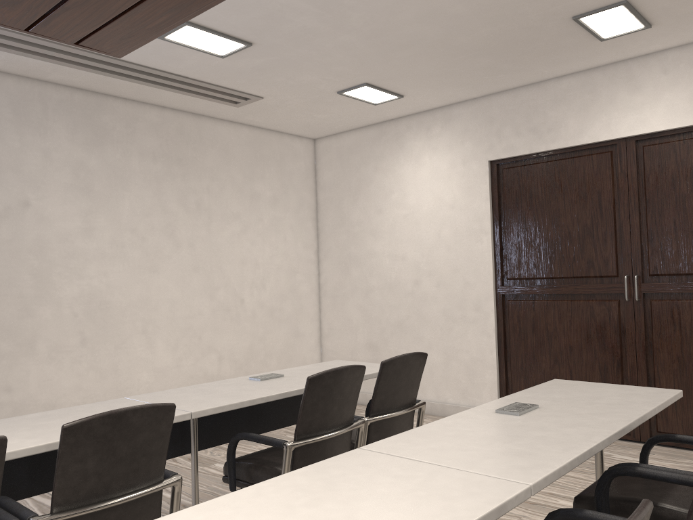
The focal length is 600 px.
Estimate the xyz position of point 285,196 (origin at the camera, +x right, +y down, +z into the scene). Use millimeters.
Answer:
(-660, -692, 6469)

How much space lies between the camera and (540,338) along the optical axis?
510 cm

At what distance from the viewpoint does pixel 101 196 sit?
4944mm

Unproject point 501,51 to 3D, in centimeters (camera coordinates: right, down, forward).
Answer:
(113, -151, 435)

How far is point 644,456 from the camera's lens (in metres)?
2.47

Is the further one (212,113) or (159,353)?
(212,113)

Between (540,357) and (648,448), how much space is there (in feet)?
8.74

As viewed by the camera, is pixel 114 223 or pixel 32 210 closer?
pixel 32 210

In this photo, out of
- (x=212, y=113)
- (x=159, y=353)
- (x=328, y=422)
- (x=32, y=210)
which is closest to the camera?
(x=328, y=422)

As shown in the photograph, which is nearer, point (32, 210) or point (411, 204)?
point (32, 210)

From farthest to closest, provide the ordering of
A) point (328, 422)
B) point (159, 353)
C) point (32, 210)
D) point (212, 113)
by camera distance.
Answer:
point (212, 113), point (159, 353), point (32, 210), point (328, 422)

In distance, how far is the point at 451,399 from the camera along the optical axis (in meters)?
5.62

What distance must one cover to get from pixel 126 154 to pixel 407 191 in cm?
264

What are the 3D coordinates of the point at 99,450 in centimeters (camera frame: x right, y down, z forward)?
(-76, 58, 184)

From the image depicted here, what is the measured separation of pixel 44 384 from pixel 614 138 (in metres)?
4.76

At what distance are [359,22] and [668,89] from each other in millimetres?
2376

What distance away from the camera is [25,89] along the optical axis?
4.54 metres

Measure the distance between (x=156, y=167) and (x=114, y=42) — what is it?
8.50ft

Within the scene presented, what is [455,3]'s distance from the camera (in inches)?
140

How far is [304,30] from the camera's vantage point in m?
3.86

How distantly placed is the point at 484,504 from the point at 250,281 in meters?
4.86

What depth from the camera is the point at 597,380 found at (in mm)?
4779

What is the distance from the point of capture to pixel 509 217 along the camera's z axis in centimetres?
529
